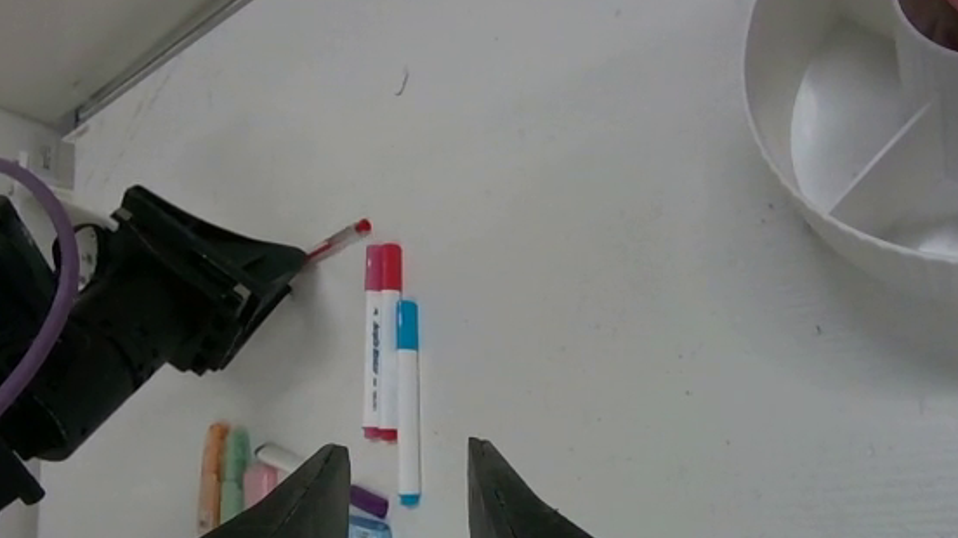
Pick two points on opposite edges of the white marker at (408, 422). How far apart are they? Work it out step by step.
Physical span: about 12.2 cm
Endpoints: (407, 301), (409, 505)
Span in pixels = sqrt((409 - 407)^2 + (505 - 301)^2) = 204 px
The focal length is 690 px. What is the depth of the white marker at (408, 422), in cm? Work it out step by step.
Distance from the camera = focal length * physical span / span in pixels = 690 * 12.2 / 204 = 41.3 cm
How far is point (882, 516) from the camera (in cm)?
26.6
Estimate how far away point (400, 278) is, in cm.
42.9
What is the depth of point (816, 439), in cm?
28.2
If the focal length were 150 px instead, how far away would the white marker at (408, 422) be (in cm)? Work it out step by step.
Distance from the camera = focal length * physical span / span in pixels = 150 * 12.2 / 204 = 9.0 cm
